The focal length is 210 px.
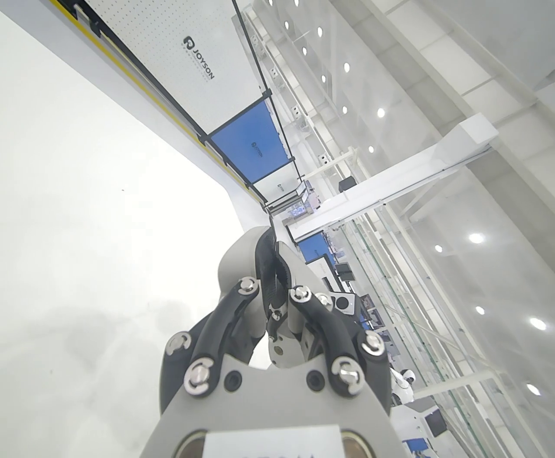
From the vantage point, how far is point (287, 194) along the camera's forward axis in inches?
153.24

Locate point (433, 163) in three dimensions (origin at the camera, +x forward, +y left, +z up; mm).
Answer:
(3129, -2568, 1266)

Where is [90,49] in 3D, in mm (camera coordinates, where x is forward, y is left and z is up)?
(1268, 1249, 1301)

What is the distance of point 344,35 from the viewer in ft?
14.010

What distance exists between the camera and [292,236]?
430.7 cm

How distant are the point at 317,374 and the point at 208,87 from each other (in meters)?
2.476

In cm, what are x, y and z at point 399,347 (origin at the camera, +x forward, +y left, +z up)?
(498.7, -321.2, -272.1)

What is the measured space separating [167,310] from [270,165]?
321.7cm

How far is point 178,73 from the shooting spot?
5.649 feet

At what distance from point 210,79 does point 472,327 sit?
616.5 cm

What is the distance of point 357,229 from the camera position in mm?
5476

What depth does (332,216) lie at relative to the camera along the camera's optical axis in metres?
3.932

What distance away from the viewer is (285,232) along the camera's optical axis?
452.0 centimetres

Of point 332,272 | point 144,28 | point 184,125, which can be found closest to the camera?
point 332,272

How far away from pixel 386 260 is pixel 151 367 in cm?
594.0

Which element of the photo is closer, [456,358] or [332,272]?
[332,272]

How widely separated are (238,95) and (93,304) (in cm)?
245.0

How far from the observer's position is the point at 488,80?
261.5 cm

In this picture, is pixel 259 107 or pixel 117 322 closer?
pixel 117 322

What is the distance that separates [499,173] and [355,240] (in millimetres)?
3088

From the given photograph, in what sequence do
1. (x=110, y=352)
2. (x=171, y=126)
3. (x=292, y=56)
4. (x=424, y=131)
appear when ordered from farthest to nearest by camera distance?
(x=292, y=56) > (x=424, y=131) > (x=171, y=126) > (x=110, y=352)

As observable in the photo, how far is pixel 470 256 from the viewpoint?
11.731 ft

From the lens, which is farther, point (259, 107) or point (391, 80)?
point (391, 80)
